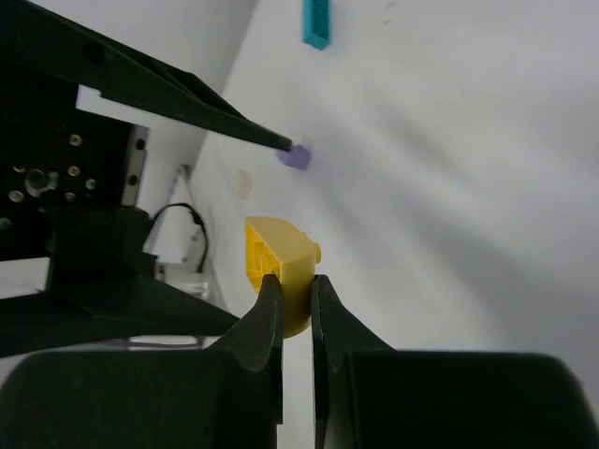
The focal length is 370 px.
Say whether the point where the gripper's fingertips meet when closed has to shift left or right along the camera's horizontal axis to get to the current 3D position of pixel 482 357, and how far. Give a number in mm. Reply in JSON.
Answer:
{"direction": "right", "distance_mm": 19}

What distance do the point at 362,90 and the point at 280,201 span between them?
0.605 ft

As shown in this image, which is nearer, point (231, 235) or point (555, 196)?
point (555, 196)

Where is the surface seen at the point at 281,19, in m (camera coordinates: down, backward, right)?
(-0.327, -0.569, -0.039)

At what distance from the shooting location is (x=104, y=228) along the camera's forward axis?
187 mm

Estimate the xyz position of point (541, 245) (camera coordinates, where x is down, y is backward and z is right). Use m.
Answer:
(0.011, -0.242, 0.156)

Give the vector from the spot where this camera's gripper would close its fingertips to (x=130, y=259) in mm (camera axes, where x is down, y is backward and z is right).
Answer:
(-4, -56, -96)

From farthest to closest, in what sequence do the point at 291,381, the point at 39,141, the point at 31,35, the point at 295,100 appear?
the point at 295,100 > the point at 291,381 > the point at 39,141 > the point at 31,35

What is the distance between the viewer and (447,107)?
312 mm

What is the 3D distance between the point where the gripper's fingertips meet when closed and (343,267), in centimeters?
24.7

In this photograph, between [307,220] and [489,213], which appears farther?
[307,220]

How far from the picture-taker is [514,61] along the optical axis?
0.886 feet

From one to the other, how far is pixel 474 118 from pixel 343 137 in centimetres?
15.5

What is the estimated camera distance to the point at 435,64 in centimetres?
32.7

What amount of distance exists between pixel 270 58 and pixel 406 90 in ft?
1.02

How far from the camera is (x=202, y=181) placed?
0.76 metres

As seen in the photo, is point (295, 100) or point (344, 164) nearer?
point (344, 164)

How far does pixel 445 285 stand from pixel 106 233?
0.797 ft

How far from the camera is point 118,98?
140 millimetres

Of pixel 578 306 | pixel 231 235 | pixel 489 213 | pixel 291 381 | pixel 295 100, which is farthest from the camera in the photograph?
pixel 231 235

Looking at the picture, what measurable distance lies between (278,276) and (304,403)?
33.3 cm

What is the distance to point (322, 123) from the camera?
0.45 metres

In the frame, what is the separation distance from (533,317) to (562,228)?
6.1 cm

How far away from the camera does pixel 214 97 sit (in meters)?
0.19

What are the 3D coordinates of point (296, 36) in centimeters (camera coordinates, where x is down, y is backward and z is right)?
(-27.7, -52.8, -1.5)

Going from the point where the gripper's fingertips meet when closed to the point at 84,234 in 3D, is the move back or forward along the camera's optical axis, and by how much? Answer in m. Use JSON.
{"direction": "forward", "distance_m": 0.029}

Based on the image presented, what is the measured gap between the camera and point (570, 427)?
0.03 metres
